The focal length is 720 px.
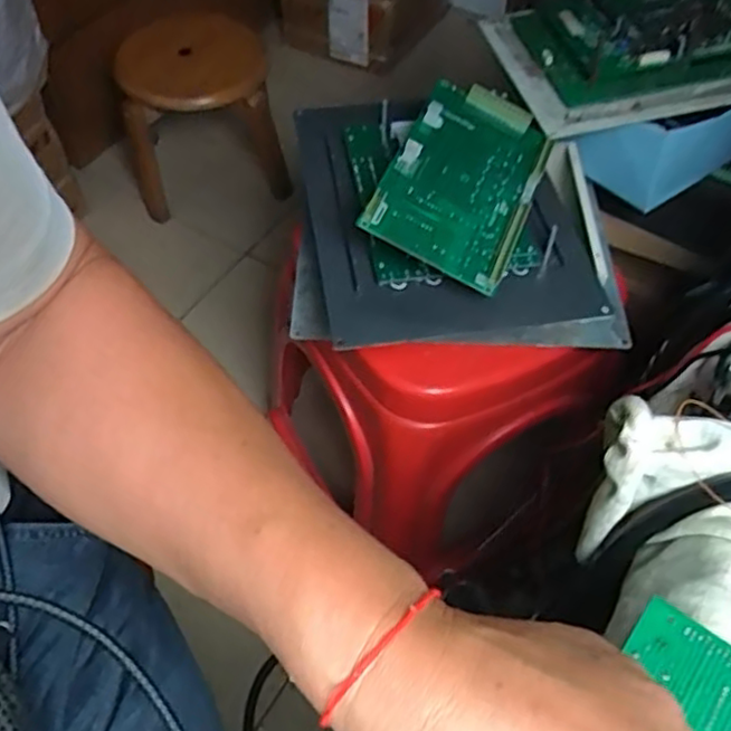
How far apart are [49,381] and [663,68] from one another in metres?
0.635

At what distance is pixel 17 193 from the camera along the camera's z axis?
0.830ft

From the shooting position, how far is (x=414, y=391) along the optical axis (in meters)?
0.631

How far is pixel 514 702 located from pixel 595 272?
46.7cm

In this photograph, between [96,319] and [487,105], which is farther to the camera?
[487,105]

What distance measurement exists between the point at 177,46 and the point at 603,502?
1.064 meters

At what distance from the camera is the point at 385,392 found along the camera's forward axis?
2.134 feet

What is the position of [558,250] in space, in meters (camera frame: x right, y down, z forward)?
(0.166, -0.099, 0.621)

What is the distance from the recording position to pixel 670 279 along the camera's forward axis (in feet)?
2.649

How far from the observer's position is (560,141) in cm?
69.5

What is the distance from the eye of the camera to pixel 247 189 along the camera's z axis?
55.39 inches

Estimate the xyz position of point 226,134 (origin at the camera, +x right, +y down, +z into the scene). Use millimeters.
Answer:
(-269, -446, 1377)

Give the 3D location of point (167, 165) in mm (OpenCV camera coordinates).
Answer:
(-403, -405, 1447)

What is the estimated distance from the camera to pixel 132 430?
26.6cm

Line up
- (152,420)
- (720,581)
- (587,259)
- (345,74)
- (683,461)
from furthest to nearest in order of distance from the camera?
(345,74) > (587,259) > (683,461) > (720,581) > (152,420)

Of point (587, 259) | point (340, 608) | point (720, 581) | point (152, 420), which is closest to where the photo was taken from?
point (340, 608)

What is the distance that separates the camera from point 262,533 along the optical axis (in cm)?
24.2

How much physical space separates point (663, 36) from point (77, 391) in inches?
25.99

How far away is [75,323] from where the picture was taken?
0.283 meters

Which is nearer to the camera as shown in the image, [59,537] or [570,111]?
[59,537]

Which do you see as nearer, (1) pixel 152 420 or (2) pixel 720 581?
(1) pixel 152 420

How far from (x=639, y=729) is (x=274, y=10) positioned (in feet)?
5.275

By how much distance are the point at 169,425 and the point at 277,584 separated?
7.2cm
